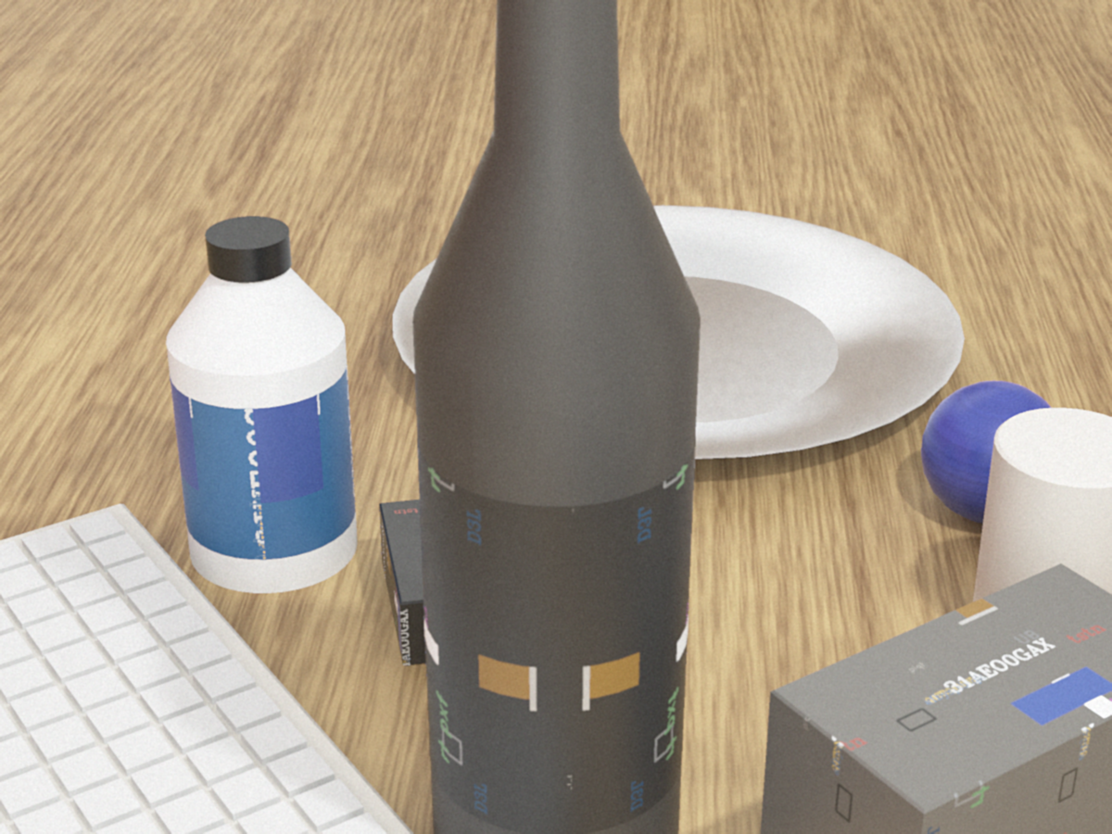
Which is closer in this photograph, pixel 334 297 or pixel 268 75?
pixel 334 297

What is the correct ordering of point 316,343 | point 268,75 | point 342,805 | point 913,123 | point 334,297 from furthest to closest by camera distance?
point 268,75 > point 913,123 > point 334,297 > point 316,343 > point 342,805

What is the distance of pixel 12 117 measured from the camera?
1163 mm

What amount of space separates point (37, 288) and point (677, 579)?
1.746 feet

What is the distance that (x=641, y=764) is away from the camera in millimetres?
534

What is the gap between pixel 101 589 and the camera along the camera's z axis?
2.244ft

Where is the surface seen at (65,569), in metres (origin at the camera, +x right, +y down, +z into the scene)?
(-0.181, 0.056, 0.695)

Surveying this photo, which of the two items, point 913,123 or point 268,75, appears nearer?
point 913,123

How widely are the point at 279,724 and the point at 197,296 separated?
0.163 m

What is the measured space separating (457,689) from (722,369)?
366 mm

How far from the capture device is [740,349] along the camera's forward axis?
88.0 centimetres

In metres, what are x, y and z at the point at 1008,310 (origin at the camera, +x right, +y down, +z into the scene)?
(0.222, -0.052, 0.925)

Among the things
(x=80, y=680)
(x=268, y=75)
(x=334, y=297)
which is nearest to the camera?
(x=80, y=680)

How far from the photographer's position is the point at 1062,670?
54.0cm

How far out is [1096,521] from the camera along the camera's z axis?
621 millimetres

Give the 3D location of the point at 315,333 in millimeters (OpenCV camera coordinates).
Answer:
(-87, -30, 680)

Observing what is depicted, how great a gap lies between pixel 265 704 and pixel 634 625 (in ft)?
0.560

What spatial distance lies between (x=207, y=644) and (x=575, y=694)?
191 millimetres

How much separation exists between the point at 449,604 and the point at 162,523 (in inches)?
10.79

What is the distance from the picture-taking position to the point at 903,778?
1.637 ft

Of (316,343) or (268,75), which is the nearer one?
(316,343)

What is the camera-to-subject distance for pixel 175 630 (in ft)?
2.171

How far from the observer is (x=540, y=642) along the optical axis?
1.651 feet
